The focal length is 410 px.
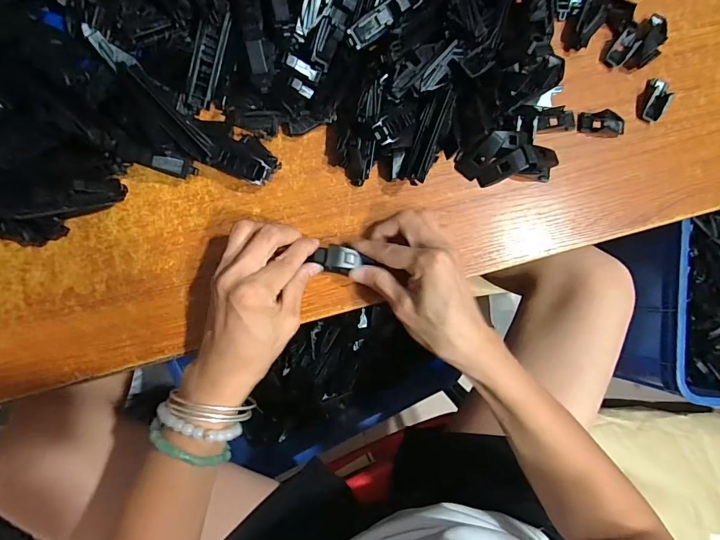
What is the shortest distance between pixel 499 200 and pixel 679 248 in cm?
55.7

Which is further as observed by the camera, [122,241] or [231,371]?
[122,241]

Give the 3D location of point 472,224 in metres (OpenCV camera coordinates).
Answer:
(0.099, -0.040, 0.358)

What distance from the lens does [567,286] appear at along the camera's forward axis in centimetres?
41.5

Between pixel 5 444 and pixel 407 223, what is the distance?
384 mm

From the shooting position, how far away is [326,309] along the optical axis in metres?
0.340

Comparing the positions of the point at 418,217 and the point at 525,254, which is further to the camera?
the point at 525,254

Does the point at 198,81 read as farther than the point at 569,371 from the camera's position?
No

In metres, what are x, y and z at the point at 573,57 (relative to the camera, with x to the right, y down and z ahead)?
(0.197, -0.195, 0.371)

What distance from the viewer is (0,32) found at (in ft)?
0.837

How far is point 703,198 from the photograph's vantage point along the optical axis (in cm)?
36.8

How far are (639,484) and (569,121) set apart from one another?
35.13 inches

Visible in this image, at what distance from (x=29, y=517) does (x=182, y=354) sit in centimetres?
18.5

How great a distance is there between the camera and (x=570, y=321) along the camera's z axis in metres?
0.414

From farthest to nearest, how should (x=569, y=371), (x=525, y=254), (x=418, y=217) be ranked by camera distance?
(x=569, y=371)
(x=525, y=254)
(x=418, y=217)

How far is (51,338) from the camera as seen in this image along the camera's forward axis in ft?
1.050

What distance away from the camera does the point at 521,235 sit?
1.181 feet

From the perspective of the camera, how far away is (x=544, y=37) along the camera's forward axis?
1.167 feet

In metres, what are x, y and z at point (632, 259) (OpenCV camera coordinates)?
(0.559, -0.020, 0.817)

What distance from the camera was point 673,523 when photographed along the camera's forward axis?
84.1 cm

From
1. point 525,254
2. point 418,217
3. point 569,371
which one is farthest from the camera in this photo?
point 569,371

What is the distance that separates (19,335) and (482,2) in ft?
1.431

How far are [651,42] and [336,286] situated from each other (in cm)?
36.1
